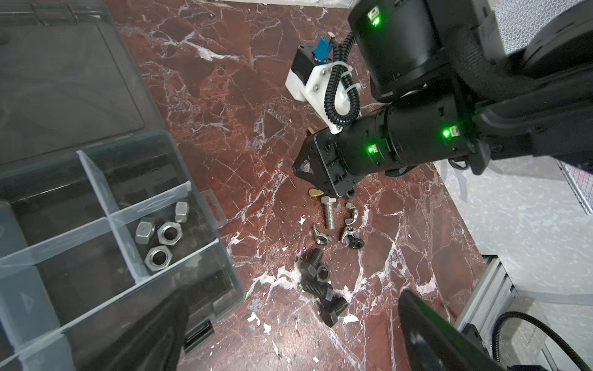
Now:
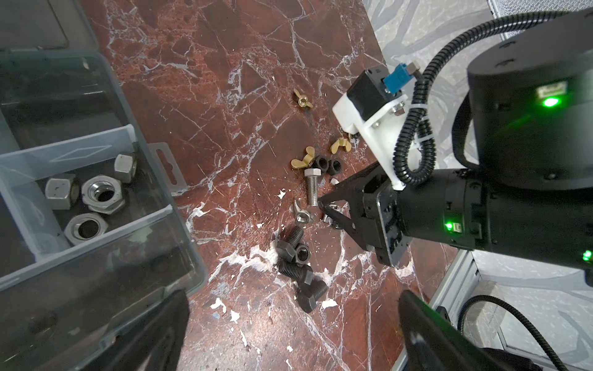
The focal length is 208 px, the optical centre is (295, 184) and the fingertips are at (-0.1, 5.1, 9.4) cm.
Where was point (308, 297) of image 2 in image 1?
[330, 312]
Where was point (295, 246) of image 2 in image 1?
[315, 266]
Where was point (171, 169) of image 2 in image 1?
[216, 209]
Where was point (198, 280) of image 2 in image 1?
[237, 297]
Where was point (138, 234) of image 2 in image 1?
[192, 260]
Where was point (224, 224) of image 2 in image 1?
[255, 249]
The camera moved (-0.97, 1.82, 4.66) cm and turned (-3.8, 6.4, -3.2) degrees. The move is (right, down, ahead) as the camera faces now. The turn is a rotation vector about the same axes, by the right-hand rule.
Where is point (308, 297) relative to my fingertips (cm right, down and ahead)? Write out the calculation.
Match in image 1: (330, 312)
Lens distortion: small
With the camera's turn undone = (330, 312) rotated by (3.8, -6.4, 3.2) degrees = (299, 294)
Disparity in x = 299 − 308 = -9 px, too small to triangulate
Depth by eye ≈ 25.2 cm
Right of the camera ≈ 1.6 cm
Down from the camera ≈ 12.7 cm
Offset = (right, down, depth) − fingertips = (1.6, 12.7, 25.2) − (-0.1, 5.1, 9.4) = (1.7, 7.6, 15.8) cm
Between the fingers? no
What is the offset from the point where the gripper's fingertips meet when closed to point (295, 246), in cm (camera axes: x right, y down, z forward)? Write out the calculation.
Match in image 1: (315, 266)
Lens distortion: small
With the camera's turn undone = (315, 266) rotated by (3.8, -6.4, 3.2) degrees = (287, 251)
Disparity in x = 287 − 295 = -8 px, too small to triangulate
Depth by eye ≈ 26.1 cm
Right of the camera ≈ 0.0 cm
Down from the camera ≈ 7.3 cm
Offset = (right, down, depth) − fingertips = (0.0, 7.3, 26.1) − (-0.1, 5.1, 9.4) = (0.1, 2.2, 16.7) cm
Between the fingers? no
